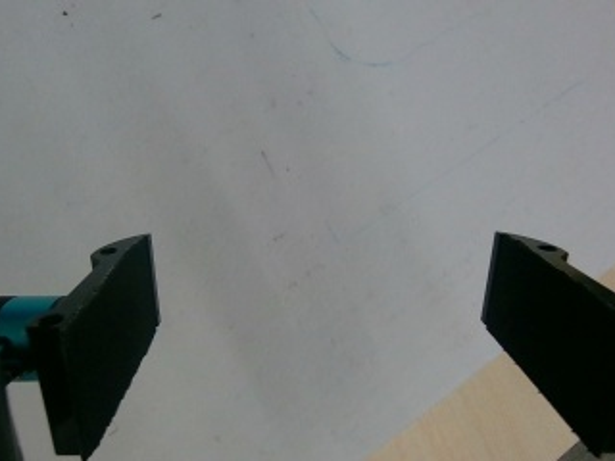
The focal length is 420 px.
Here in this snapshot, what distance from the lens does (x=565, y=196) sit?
0.962 ft

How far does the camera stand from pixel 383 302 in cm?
25.0

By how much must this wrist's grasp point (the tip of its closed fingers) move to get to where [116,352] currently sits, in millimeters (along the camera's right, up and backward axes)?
(-36, -17, 36)

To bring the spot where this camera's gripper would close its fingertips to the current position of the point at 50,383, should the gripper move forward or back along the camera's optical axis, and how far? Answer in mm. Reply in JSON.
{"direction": "back", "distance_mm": 53}

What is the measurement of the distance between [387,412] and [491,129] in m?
0.185

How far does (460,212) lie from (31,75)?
0.797 feet

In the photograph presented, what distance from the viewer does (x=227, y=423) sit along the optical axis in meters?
0.222

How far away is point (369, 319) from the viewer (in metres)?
0.248

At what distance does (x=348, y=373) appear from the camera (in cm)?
24.5

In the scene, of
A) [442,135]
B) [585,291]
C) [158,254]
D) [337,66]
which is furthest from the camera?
[442,135]

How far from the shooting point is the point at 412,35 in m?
0.246

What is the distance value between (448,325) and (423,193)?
85 mm

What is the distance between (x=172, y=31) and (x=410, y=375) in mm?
235

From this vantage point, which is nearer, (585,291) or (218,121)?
(585,291)

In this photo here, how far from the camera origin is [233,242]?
0.715 feet

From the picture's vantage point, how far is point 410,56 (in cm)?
24.6

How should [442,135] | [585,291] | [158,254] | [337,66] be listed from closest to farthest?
1. [585,291]
2. [158,254]
3. [337,66]
4. [442,135]

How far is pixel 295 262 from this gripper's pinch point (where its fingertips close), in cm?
11.8

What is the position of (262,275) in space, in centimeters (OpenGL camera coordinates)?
(-2.5, -2.4, -22.4)

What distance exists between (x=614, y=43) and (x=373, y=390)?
28.4 centimetres

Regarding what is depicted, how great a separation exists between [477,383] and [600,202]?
15.2 cm

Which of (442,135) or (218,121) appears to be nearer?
(218,121)

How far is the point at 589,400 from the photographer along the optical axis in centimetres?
7.5

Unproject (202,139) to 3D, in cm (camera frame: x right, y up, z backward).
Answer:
(-5.4, 4.6, -20.9)

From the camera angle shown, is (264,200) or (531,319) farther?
(264,200)

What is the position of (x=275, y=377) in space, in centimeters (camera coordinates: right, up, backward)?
(-1.8, -8.1, -23.0)

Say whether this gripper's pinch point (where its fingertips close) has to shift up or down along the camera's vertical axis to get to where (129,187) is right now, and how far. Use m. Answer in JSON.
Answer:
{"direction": "up", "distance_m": 0.028}
